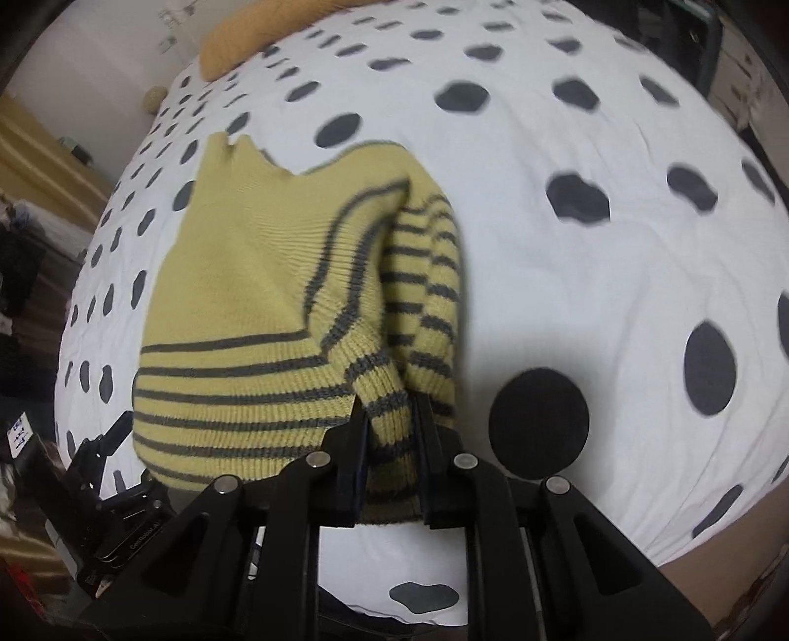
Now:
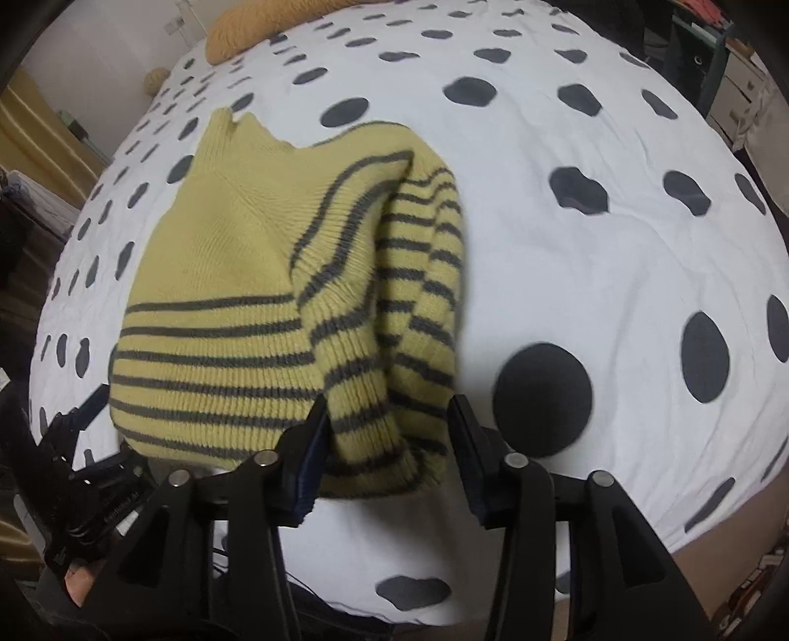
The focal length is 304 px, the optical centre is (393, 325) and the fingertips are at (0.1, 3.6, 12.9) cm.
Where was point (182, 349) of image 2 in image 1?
[196, 389]
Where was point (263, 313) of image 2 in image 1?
[271, 351]
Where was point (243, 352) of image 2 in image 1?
[256, 390]
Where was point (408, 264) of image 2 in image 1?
[406, 297]
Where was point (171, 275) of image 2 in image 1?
[181, 315]
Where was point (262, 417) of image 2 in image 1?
[272, 448]
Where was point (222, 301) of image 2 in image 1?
[232, 341]
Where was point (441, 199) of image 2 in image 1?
[436, 230]
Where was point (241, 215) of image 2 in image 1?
[245, 250]
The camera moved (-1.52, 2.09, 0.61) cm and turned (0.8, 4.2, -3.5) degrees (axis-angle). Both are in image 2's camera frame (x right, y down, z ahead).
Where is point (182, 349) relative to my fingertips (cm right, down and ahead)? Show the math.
Same point in image 1: (196, 389)
Lens distortion: too large to triangulate
Estimated depth ≈ 14.0 cm
Right of the camera ≈ -11.9 cm
Down from the camera ≈ 1.4 cm
Offset = (right, down, depth) - fingertips = (-11.9, 1.4, 14.0) - (0.1, 3.6, 12.9) = (-12.0, -2.2, 1.1) cm
Would the fingertips close on that exact spot? no
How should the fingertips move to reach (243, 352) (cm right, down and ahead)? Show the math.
Same point in image 1: (256, 390)
Lens distortion: too large to triangulate
Estimated depth ≈ 14.0 cm
Right of the camera ≈ -7.6 cm
Down from the camera ≈ 1.3 cm
Offset = (right, down, depth) - fingertips = (-7.6, 1.3, 14.0) - (0.1, 3.6, 12.9) = (-7.7, -2.3, 1.1) cm
Would the fingertips close on that exact spot? no
